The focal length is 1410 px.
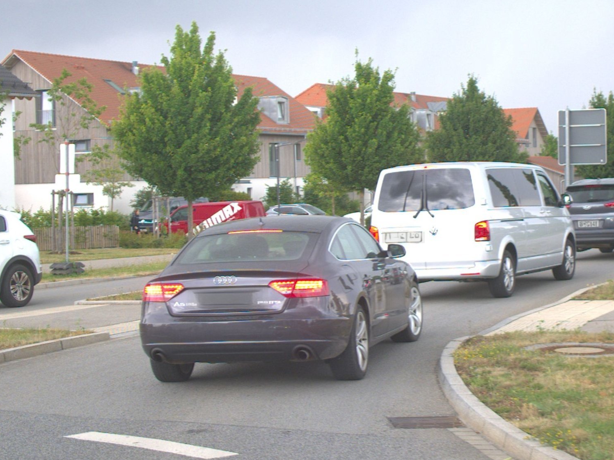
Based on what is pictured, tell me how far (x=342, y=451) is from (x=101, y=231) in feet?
154

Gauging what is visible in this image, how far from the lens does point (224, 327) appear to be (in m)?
11.0

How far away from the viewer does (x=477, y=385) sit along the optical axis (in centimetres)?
1079

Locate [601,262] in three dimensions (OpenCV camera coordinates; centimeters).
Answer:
(591, 64, 2807)

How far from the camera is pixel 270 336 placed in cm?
1093

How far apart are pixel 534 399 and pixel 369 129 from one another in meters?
41.8

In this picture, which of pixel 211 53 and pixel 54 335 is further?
pixel 211 53

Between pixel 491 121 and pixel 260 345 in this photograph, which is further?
pixel 491 121

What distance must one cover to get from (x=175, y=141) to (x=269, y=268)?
1182 inches

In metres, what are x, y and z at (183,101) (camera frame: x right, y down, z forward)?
(-3.57, -3.70, 40.84)

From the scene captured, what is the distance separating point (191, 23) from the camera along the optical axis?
4174 centimetres

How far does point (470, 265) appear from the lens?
19.3m

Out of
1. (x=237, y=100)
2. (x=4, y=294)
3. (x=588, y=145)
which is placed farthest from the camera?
(x=588, y=145)

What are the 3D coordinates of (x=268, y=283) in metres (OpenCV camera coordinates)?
(-0.30, 0.41, 11.05)

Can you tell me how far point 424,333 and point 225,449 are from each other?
589cm

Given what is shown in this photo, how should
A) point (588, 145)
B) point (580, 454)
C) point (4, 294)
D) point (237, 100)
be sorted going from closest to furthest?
point (580, 454) → point (4, 294) → point (237, 100) → point (588, 145)

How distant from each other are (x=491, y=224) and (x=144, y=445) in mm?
10802

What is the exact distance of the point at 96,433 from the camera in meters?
9.67

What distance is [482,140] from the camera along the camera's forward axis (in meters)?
62.3

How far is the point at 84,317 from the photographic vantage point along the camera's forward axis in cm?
1893

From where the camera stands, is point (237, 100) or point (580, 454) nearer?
point (580, 454)

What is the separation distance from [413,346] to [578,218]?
9.46 meters

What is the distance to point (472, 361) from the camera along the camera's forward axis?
12.2 meters
